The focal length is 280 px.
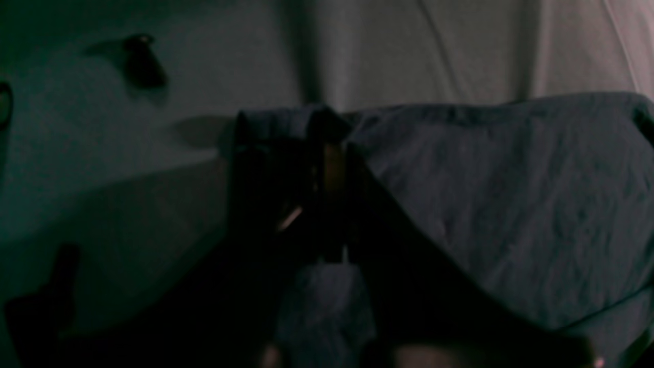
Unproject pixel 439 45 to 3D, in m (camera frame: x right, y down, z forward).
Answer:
(0.050, -0.066, 0.130)

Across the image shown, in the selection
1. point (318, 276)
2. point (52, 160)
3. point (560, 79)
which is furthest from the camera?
point (560, 79)

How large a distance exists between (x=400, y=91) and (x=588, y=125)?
156 millimetres

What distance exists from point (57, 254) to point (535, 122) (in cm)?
22.9

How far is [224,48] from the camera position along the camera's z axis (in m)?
0.096

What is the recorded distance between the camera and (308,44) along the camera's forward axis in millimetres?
106

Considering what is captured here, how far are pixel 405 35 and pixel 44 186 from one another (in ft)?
0.470

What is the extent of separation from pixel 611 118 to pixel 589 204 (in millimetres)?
63

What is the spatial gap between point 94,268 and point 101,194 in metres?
0.025

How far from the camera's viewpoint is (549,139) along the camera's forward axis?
170 millimetres

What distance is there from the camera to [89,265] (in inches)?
3.54

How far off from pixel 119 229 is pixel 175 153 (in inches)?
1.23

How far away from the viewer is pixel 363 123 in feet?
0.395

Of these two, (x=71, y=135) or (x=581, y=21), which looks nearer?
(x=71, y=135)

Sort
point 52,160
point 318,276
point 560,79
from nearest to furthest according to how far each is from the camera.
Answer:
point 52,160 < point 318,276 < point 560,79

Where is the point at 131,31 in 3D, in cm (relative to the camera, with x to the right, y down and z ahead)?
(-6.3, -4.8, 8.6)

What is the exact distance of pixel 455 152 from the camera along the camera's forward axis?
0.467ft

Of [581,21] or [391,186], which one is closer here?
[391,186]

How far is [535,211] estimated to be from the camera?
0.173 meters

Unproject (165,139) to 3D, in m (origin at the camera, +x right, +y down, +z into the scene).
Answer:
(-0.056, -0.016, 0.093)

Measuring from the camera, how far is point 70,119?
0.083 m

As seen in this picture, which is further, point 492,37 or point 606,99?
point 606,99

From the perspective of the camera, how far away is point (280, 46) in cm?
10.3
